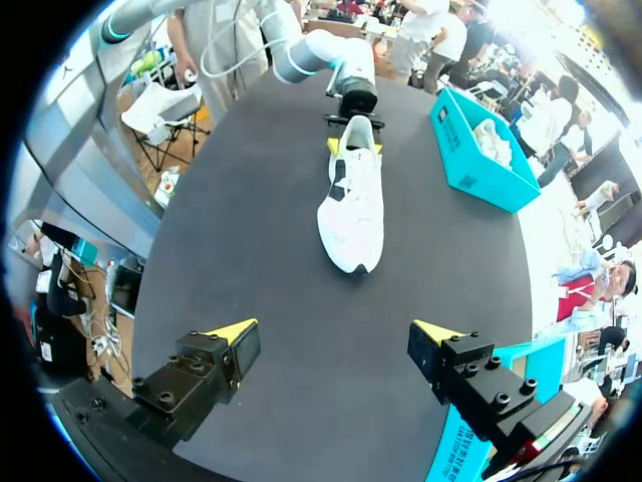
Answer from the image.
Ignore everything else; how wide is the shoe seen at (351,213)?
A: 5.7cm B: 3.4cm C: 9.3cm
C
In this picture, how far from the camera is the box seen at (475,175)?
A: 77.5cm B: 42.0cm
B
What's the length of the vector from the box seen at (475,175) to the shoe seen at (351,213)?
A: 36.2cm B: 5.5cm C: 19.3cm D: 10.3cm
A
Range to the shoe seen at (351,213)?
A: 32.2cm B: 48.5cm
A
